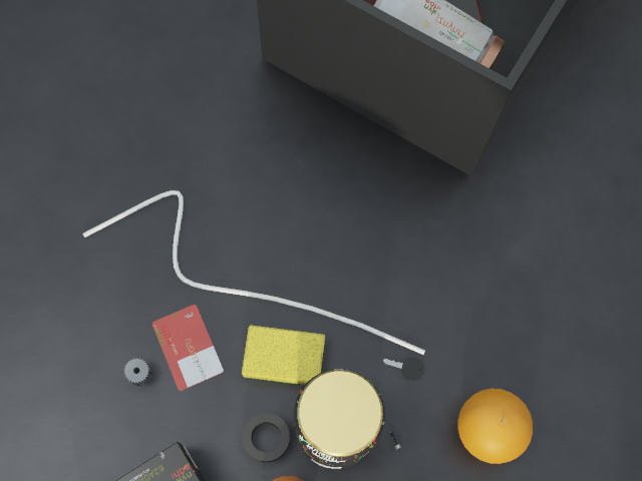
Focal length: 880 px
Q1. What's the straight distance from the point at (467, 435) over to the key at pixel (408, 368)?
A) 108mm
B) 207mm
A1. A)

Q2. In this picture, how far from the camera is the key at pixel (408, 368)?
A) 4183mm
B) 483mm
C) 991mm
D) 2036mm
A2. C)

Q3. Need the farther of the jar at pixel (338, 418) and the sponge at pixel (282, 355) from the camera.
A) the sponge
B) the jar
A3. A)

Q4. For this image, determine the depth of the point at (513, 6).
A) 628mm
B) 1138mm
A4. B)

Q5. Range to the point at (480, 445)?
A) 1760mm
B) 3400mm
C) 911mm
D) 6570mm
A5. C)

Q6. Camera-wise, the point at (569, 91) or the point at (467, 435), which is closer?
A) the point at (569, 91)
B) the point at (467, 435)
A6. B)

